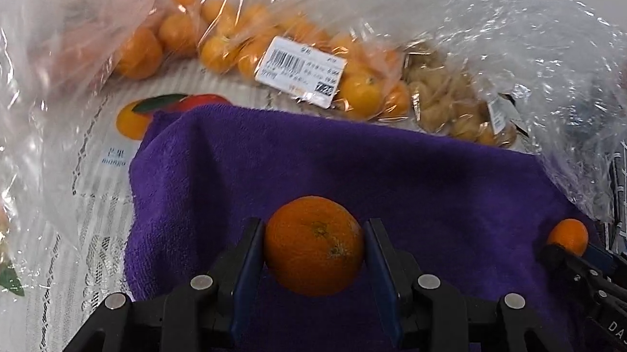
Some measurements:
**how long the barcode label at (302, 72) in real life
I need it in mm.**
about 58 millimeters

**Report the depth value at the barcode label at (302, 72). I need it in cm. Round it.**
about 20 centimeters

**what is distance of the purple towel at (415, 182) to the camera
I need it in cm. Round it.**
about 18 centimeters

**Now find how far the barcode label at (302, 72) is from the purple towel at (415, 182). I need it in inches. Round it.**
about 4 inches

